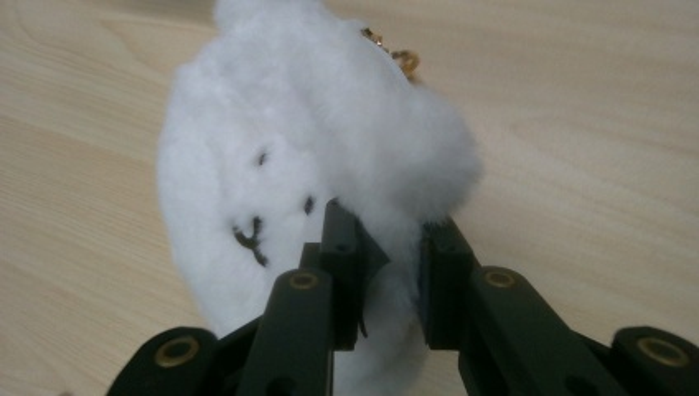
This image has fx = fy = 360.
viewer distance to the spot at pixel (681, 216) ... 14.5 cm.
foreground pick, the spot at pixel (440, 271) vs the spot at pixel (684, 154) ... The spot at pixel (440, 271).
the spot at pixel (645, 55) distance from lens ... 14.8 cm.
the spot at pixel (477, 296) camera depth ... 6.8 cm.
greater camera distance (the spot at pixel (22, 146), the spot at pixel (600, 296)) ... The spot at pixel (22, 146).
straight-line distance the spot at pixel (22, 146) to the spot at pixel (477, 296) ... 26.6 cm.
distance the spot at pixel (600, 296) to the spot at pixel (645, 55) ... 10.2 cm.
